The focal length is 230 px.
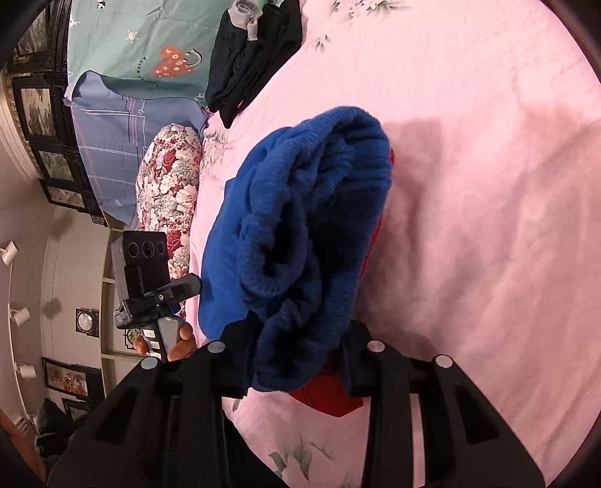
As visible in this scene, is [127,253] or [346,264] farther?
[127,253]

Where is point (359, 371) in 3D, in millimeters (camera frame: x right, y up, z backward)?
(21, -43, -67)

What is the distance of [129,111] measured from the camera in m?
0.582

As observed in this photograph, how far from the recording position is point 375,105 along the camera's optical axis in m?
0.144

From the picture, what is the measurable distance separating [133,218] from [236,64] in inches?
59.56

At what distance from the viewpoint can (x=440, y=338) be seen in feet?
0.273

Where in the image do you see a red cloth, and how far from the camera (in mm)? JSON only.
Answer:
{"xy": [322, 393], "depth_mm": 99}

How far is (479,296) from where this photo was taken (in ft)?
0.240

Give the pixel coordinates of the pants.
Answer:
(308, 233)

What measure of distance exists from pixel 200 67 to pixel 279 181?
731 mm

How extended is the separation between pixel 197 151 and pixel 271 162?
733 millimetres

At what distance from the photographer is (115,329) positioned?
68.00 inches

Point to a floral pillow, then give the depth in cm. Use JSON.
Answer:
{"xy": [169, 180], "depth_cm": 62.6}

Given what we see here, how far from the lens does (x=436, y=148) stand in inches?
4.02

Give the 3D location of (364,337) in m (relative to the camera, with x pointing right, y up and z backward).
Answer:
(0.026, -0.037, -0.083)

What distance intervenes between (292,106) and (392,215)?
21.3 centimetres

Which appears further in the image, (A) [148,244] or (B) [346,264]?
(A) [148,244]

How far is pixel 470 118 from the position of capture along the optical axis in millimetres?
84

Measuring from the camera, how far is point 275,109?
11.41 inches

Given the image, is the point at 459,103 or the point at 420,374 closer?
the point at 420,374

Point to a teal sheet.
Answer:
(150, 49)
